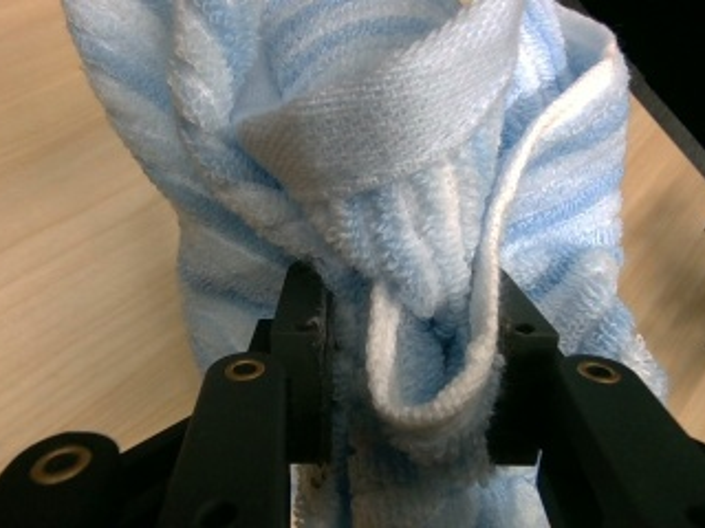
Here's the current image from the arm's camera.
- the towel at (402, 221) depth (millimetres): 77
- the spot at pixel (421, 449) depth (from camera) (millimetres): 75
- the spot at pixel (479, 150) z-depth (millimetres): 82
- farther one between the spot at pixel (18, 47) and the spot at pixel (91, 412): spot at pixel (18, 47)
